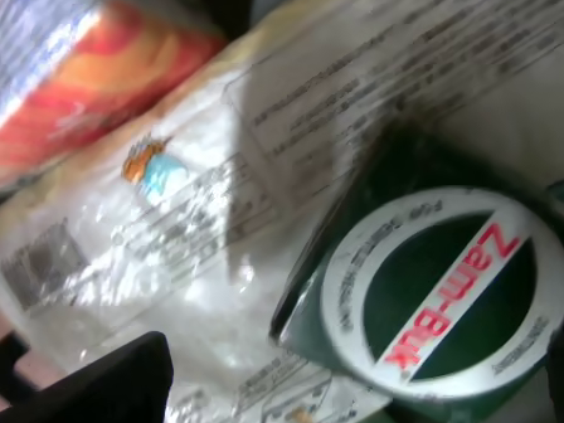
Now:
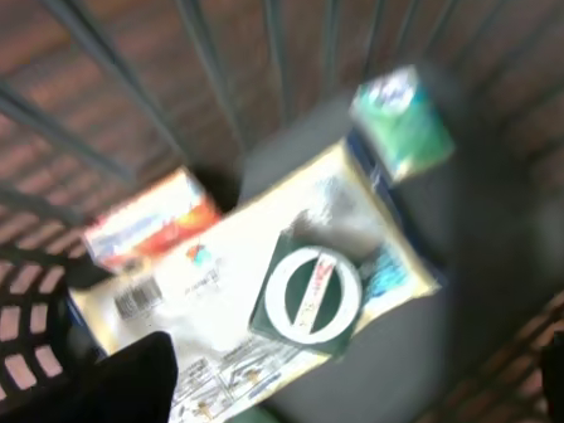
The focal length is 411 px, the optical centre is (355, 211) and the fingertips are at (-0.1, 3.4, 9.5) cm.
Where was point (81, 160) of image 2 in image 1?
out of view
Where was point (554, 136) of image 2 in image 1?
out of view
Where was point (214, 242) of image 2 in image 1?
[193, 130]
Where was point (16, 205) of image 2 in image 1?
out of view
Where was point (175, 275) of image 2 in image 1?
[109, 217]
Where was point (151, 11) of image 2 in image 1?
out of view
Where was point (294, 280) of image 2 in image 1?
[393, 265]
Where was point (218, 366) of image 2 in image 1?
[233, 403]
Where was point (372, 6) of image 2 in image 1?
out of view
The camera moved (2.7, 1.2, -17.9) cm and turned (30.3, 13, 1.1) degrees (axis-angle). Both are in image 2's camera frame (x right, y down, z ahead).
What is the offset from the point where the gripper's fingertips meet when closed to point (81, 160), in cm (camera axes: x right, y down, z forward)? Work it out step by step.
Same point in image 1: out of view, so can't triangulate
Depth by eye ≈ 18.7 cm
Right of the camera ≈ -12.7 cm
Down from the camera ≈ -2.3 cm
From the fingertips = (right, down, depth) - fingertips = (-12.7, -2.3, 18.7) - (-0.1, 3.4, 9.5) = (-12.6, -5.7, 9.2) cm
Would closing now pinch that exact spot? no
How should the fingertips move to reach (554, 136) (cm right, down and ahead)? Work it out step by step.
Same point in image 1: out of view, so can't triangulate
Depth by eye ≈ 29.8 cm
Right of the camera ≈ 14.6 cm
Down from the camera ≈ -5.5 cm
From the fingertips = (right, down, depth) - fingertips = (14.6, -5.5, 29.8) - (-0.1, 3.4, 9.5) = (14.7, -8.9, 20.3) cm
Would closing now pinch that exact spot? no
